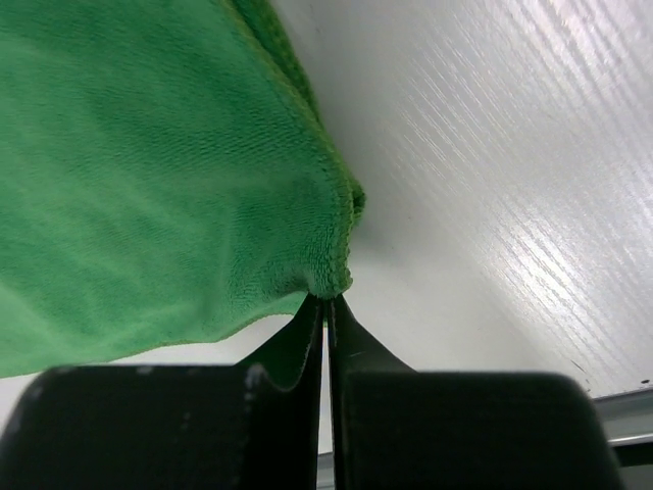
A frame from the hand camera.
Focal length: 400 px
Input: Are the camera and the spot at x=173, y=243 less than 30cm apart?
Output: yes
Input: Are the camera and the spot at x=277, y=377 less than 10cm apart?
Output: yes
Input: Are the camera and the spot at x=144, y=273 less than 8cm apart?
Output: no
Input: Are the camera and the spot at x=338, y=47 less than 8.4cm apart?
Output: no
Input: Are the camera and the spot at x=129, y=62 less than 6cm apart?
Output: no
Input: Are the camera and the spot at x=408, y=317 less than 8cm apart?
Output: no
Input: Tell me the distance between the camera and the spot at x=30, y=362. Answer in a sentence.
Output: From the lens, the spot at x=30, y=362 is about 25.9cm away.
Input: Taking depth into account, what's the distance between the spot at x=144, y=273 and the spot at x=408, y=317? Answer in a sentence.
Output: The vector from the spot at x=144, y=273 to the spot at x=408, y=317 has a length of 12.2cm.
